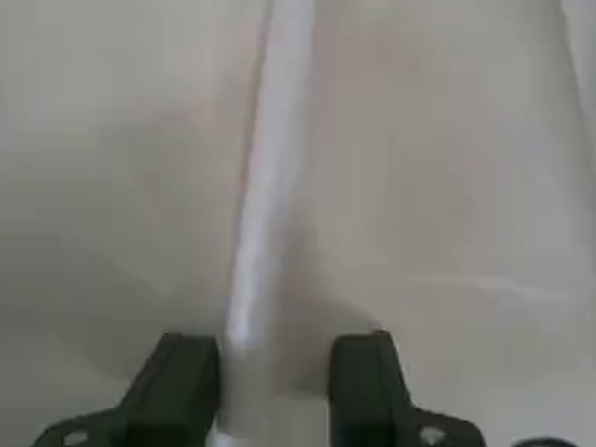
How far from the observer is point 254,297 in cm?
17.1

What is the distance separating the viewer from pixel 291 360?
174mm

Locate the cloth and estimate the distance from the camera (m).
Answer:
(435,108), 0.176 m

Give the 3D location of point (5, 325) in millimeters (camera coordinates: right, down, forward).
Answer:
(-76, 26, 162)

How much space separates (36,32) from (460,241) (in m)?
0.13

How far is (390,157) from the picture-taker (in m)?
0.17

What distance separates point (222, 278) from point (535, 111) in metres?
0.11

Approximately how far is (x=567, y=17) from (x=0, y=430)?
0.20 metres

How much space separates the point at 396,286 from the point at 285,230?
3.6 cm

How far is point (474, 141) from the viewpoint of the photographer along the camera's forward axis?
0.18m

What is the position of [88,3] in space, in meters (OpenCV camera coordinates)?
(-0.056, -0.059, 0.160)

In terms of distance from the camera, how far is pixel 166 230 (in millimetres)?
167

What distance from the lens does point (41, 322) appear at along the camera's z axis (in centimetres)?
16.3

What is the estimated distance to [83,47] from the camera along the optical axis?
0.16 metres

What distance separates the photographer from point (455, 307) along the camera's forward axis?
180 mm
